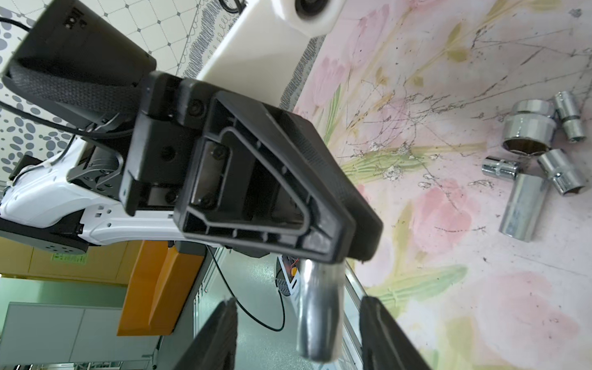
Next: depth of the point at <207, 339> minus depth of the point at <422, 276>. -210 mm
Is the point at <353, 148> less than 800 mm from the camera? yes
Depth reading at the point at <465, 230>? 260 mm
